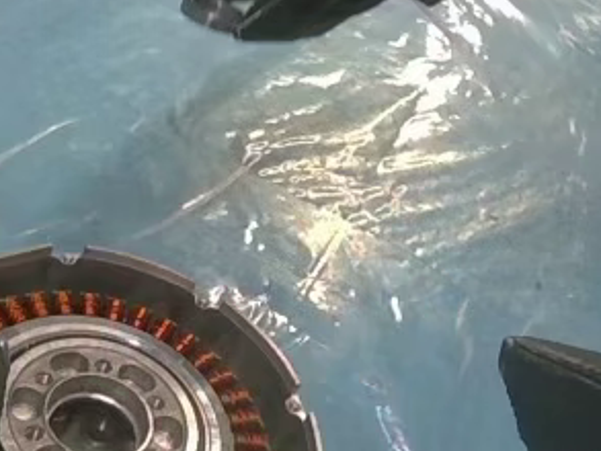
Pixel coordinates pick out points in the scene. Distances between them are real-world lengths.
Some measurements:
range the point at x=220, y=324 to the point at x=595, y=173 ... 0.302 m.
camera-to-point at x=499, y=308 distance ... 0.306 m.
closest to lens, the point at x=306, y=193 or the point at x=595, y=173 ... The point at x=306, y=193.
